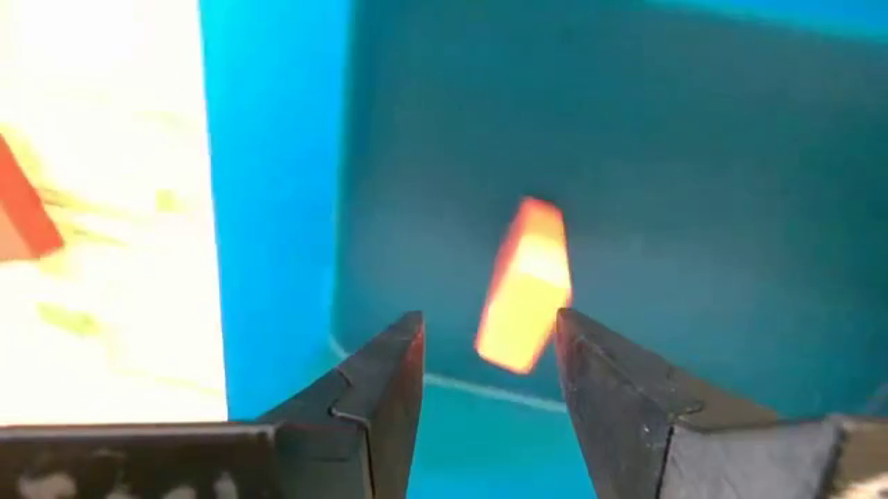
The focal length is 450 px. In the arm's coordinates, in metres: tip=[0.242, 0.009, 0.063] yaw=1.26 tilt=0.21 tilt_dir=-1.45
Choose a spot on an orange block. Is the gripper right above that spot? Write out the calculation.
Orange block: pixel (525, 284)
Spot straight below the gripper: (501, 306)
Gap right in the image ~ 0.005 m
Gap up in the image ~ 0.007 m
Image right, in the arm's axes = (cos(yaw), sin(yaw)) = (cos(1.26), sin(1.26)) = (0.306, 0.952)
Image up, in the arm's axes = (-sin(yaw), cos(yaw)) = (-0.952, 0.306)
Move = gap right * image right + gap up * image up = 0.005 * (0.306, 0.952) + 0.007 * (-0.952, 0.306) = (-0.005, 0.007) m
New position = tip + move = (0.242, 0.009) + (-0.005, 0.007) = (0.237, 0.016) m
Distance to move = sqrt((-0.005)**2 + 0.007**2) = 0.009 m
Lined up (within 0.02 m)? 0.009 < 0.02, so yes
